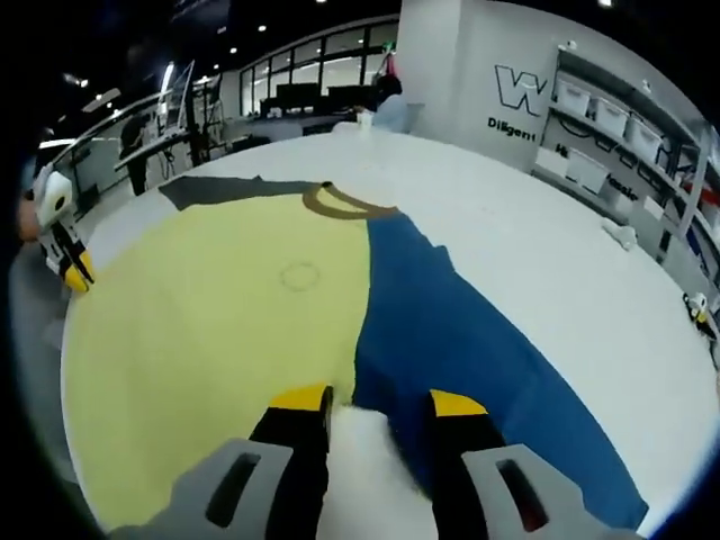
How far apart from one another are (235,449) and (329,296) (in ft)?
0.412

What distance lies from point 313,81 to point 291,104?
2096 millimetres

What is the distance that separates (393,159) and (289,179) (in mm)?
256

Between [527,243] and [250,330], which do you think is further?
[527,243]

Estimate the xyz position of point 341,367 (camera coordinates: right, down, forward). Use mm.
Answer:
(-18, 50, 131)

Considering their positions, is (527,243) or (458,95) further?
(458,95)

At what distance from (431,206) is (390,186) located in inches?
3.26

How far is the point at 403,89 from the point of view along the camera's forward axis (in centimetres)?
191.4

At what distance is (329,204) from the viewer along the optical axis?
28.3 centimetres

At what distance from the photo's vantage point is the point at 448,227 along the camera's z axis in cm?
26.8

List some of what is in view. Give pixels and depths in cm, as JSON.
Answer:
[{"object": "blue sleeve", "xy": [450, 326], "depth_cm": 15.9}]

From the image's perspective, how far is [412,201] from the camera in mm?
316

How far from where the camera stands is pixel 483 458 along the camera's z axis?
51 millimetres

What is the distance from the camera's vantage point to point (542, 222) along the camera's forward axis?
33.7 centimetres

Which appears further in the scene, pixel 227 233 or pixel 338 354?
pixel 227 233

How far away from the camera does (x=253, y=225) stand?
241mm

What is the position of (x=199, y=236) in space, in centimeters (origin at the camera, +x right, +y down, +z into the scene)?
(-20.4, -5.3, 22.4)

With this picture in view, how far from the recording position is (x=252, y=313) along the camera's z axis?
155 mm
